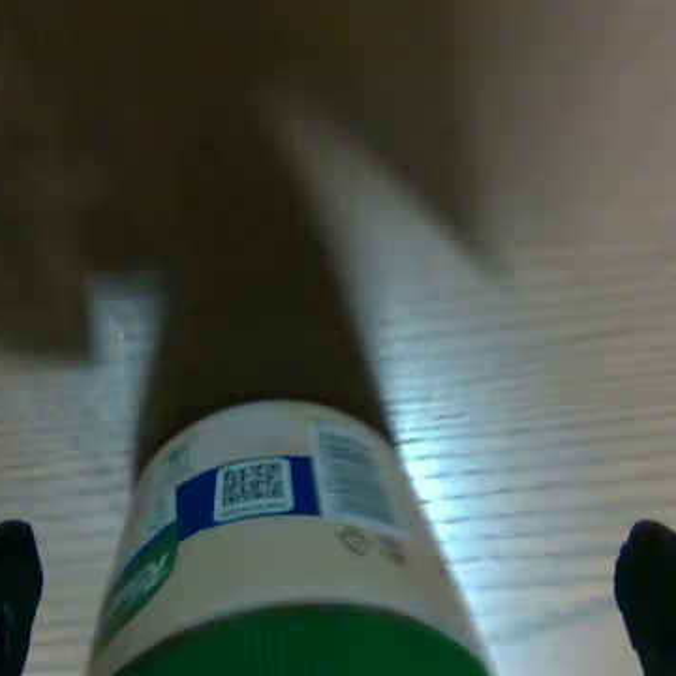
(1) How far apart are the jaw tips and the green ribbed lid? [mm]
Solution: 25
